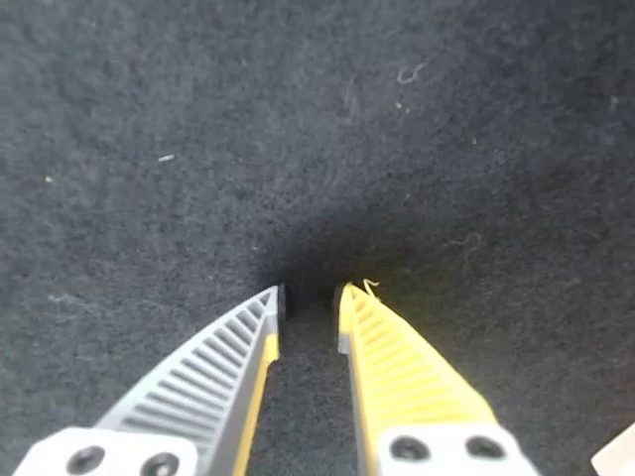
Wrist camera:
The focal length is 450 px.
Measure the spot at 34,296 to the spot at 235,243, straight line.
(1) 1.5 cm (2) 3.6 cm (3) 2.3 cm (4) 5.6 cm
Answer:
4
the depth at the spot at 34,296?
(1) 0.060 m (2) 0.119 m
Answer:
2
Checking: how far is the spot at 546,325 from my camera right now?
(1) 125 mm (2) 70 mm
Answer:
1
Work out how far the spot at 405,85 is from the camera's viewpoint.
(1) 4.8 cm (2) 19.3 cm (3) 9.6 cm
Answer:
3
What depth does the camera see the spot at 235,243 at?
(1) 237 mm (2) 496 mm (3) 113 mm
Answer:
3
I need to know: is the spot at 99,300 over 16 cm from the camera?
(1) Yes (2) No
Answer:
2
